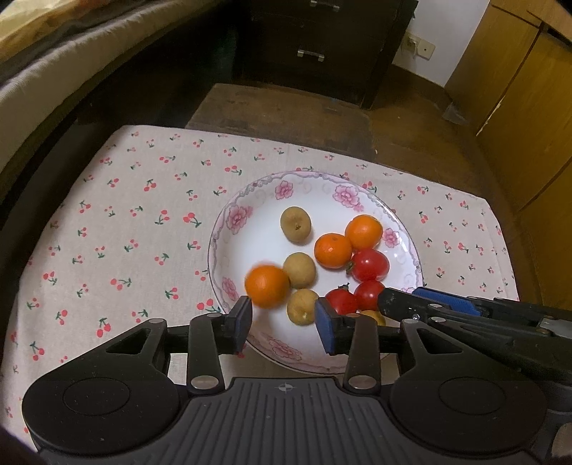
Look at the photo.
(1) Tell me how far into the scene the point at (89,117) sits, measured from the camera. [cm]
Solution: Approximately 23.3 centimeters.
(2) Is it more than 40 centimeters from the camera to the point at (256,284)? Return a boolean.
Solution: false
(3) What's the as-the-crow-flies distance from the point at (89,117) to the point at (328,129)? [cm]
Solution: The distance is about 33.4 centimeters.
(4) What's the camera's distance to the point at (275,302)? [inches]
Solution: It's 7.6 inches away.
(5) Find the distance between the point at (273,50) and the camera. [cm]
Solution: Its depth is about 74.4 centimeters.
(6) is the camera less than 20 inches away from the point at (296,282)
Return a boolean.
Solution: true
